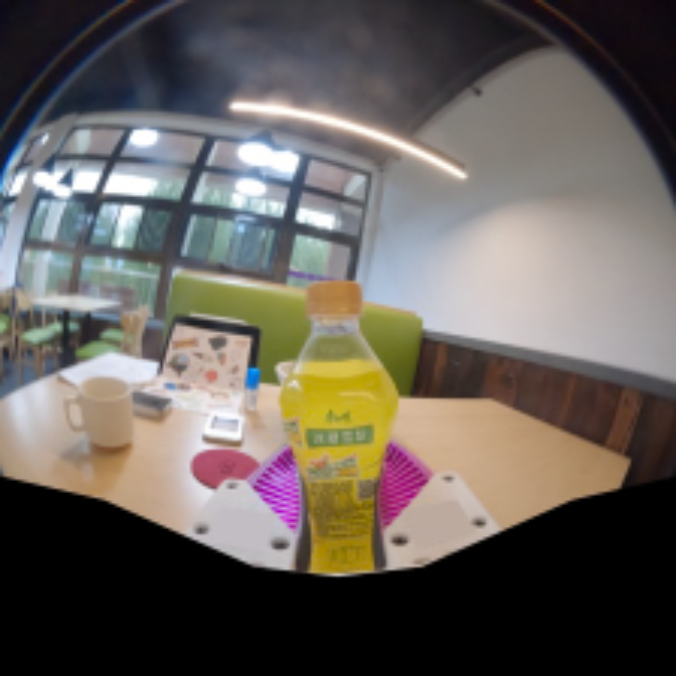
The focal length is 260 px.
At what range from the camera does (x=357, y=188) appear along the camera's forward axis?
3153 mm

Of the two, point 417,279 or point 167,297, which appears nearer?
point 417,279

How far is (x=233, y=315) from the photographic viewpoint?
111.9cm

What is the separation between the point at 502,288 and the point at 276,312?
1.130m

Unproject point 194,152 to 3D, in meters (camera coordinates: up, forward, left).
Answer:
(2.291, 2.261, 1.805)

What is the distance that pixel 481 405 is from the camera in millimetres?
823

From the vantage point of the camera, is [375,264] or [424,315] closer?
[424,315]

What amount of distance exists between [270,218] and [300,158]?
933 mm

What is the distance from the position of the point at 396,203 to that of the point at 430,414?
245.2 centimetres

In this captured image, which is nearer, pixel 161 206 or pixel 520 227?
pixel 520 227

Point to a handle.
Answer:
[70,414]

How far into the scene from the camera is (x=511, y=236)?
1.084 m

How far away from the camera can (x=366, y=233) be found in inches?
120.40

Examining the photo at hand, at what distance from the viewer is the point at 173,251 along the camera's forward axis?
245.9 centimetres

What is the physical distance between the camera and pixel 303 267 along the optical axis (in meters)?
3.060

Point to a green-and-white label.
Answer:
(339,436)

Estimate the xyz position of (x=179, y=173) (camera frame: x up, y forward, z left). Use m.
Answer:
(1.976, 2.261, 1.941)

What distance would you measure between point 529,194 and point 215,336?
4.988ft

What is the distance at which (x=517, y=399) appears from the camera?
2.580 feet

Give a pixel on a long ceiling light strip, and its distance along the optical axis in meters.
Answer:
(357, 128), 0.910 meters
